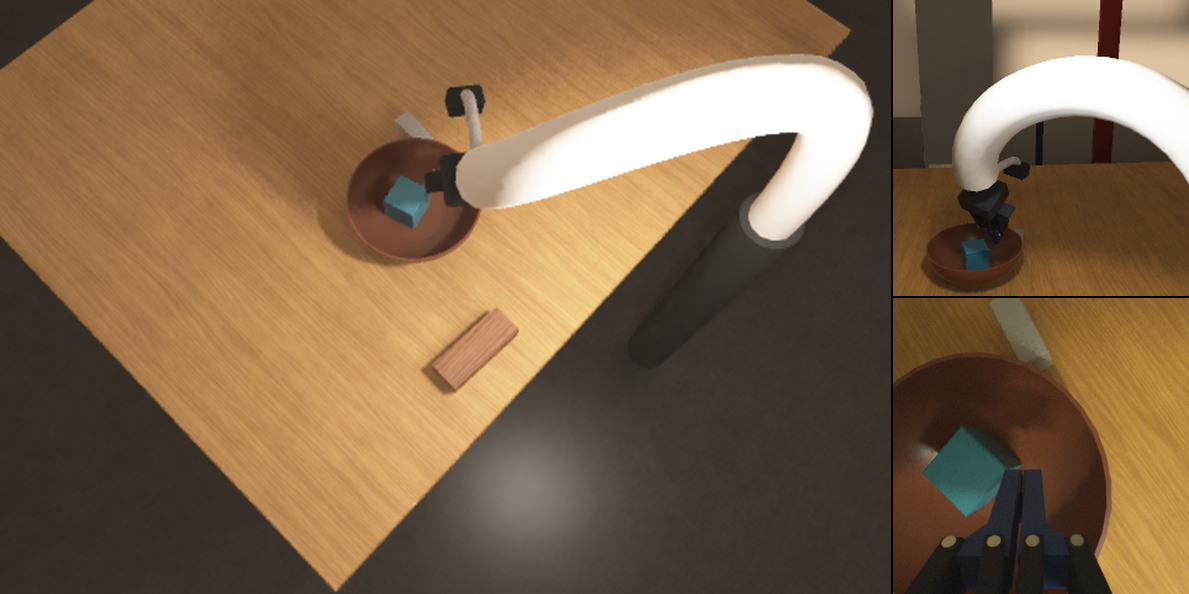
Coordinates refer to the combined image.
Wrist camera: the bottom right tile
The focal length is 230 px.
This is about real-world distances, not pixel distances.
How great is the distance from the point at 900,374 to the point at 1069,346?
16.7 cm

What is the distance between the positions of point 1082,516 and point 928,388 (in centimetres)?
14.9

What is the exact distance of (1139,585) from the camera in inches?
7.58

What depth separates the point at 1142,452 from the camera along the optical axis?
0.192 meters

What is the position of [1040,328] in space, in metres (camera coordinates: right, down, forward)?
(-0.001, -0.106, 0.206)

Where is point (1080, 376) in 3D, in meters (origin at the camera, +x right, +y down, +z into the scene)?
(0.035, -0.061, 0.200)

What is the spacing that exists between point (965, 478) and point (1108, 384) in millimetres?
140

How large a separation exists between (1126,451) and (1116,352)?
0.085 m

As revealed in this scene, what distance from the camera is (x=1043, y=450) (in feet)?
0.652

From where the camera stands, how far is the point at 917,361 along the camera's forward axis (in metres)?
0.225

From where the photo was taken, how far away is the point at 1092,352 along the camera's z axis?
199 mm

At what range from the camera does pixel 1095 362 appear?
0.198 metres

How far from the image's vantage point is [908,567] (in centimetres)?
17.6

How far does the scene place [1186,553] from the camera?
187 millimetres
